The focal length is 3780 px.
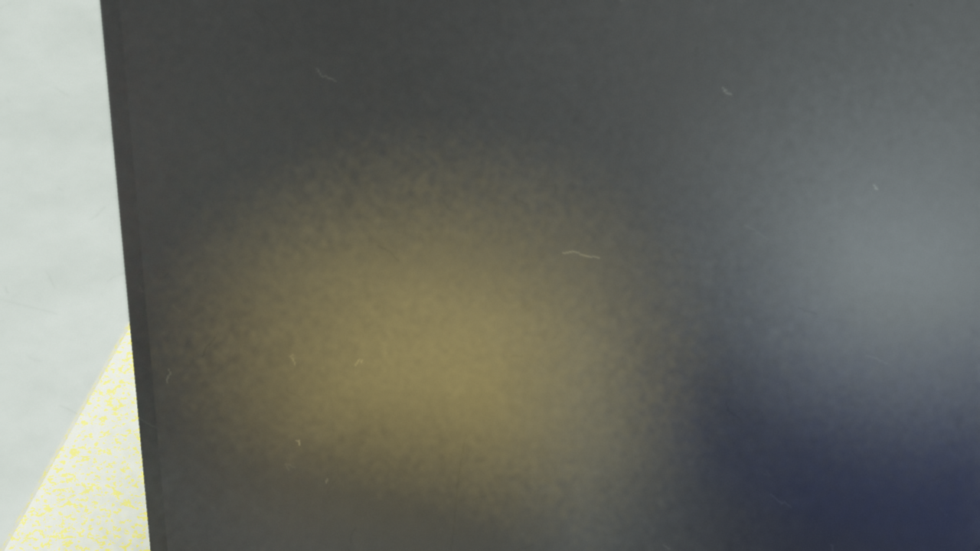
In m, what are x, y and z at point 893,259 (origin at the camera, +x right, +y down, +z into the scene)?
(0.051, -0.002, 0.478)

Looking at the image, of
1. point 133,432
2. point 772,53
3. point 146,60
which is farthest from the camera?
point 133,432

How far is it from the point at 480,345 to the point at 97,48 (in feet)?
6.692

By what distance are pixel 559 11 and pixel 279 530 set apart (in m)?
0.113

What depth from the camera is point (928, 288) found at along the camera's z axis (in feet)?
1.571

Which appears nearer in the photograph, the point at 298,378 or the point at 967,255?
the point at 967,255

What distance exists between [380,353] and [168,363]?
0.036 meters

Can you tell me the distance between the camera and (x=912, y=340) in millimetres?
485

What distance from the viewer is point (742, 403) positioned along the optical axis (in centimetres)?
50.3

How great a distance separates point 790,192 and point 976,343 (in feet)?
0.101

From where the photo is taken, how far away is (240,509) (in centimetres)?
55.5

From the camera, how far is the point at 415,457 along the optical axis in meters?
0.534

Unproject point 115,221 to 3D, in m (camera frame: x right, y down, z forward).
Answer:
(-0.236, -0.034, 2.385)

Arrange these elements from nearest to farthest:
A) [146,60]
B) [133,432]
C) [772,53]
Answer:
[772,53], [146,60], [133,432]

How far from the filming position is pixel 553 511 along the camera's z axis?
0.530m

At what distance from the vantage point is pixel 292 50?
0.497 meters

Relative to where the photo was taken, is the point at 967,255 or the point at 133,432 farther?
the point at 133,432

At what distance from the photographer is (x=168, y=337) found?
0.540m

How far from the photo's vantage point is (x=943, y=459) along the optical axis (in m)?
0.495

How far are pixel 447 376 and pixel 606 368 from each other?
0.083 feet

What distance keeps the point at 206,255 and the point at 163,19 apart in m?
0.039

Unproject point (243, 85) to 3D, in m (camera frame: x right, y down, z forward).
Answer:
(-0.033, -0.025, 0.505)
